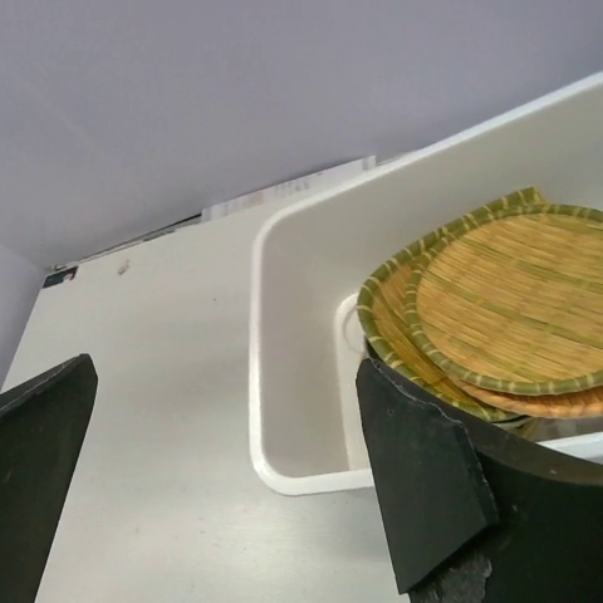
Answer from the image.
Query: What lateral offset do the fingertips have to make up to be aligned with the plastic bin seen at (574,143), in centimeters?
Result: 27.7 cm right.
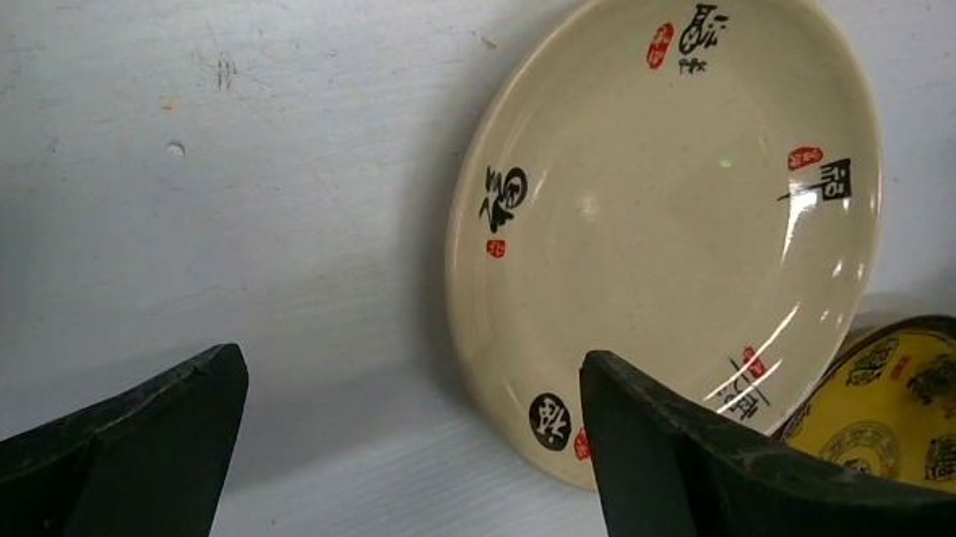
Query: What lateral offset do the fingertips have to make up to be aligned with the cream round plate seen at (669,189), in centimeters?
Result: 7.6 cm right.
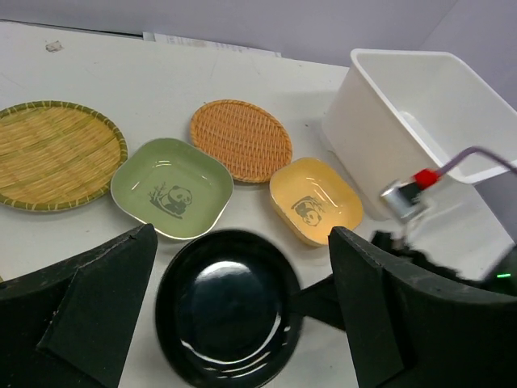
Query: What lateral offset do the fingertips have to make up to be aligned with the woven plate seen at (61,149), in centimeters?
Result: 25.1 cm left.
